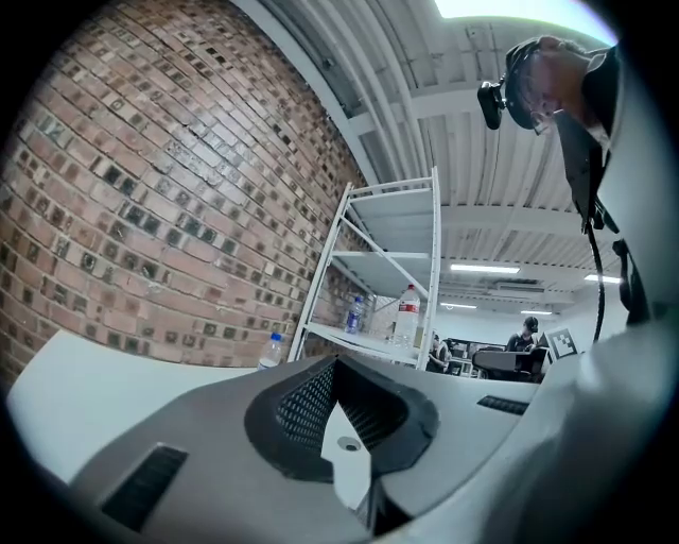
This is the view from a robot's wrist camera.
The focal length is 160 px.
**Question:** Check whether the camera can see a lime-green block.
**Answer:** no

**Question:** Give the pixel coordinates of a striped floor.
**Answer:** There isn't a striped floor in this view.

